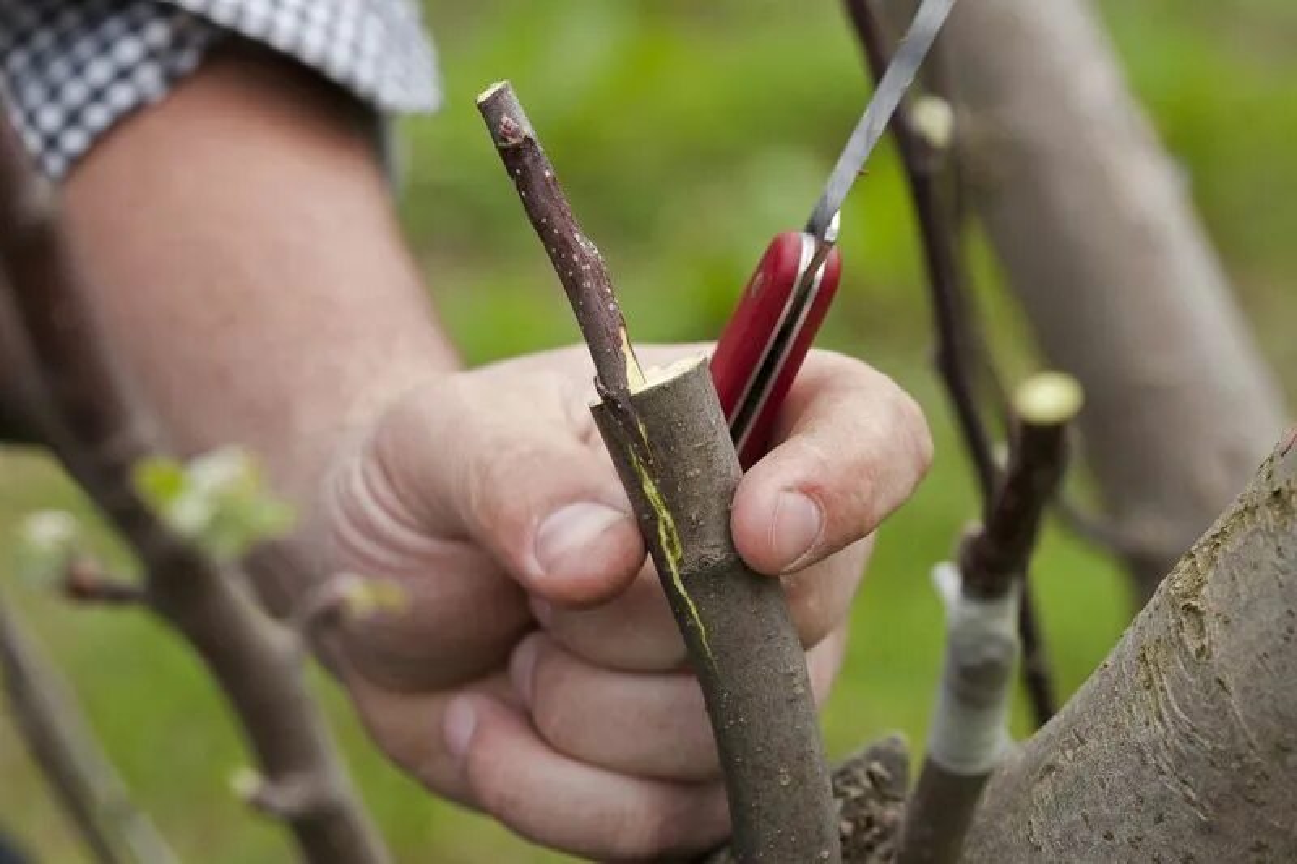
what is distance of the white grafting tape to the camera -> Approximately 56.6 centimeters.
How wide is the thin twig near <561, 237>, for grasping purposes? -> Approximately 0.7 centimeters.
The thin twig near <561, 237> is how far from the camera? -> Approximately 47.2 centimeters.
From the image, estimate how long the thin twig near <561, 237> really is. -> Approximately 5.6 centimeters.
